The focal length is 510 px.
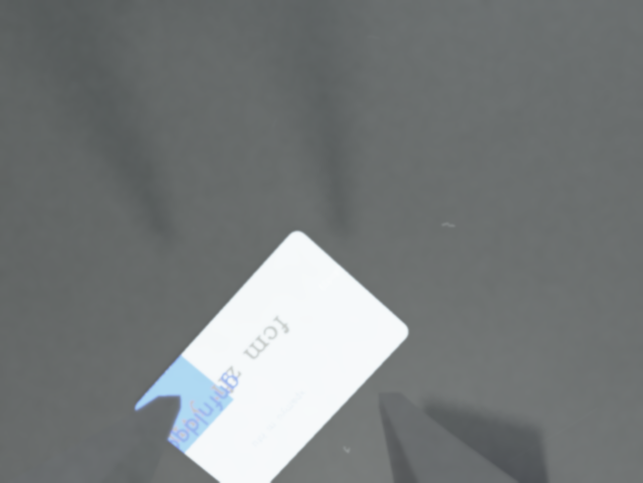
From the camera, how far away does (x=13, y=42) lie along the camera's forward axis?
0.164 metres

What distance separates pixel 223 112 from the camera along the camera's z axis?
169 mm

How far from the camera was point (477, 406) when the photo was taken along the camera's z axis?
185 mm

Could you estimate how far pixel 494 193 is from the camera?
17.5 cm

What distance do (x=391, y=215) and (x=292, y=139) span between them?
0.042 meters

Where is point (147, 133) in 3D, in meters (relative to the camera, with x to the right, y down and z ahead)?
(-0.057, -0.035, 0.169)

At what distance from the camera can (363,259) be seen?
0.177m

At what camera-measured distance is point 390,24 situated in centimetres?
16.7

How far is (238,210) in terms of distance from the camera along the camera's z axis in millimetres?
173

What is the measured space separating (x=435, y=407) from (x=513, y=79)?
0.381 feet

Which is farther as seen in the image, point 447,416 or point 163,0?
point 447,416

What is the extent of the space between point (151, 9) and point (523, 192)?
0.137 m

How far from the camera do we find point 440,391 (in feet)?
0.602

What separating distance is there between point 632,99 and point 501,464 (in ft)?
0.446

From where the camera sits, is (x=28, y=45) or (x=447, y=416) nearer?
(x=28, y=45)

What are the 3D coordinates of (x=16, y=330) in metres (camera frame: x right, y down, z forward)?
(-0.104, 0.030, 0.175)

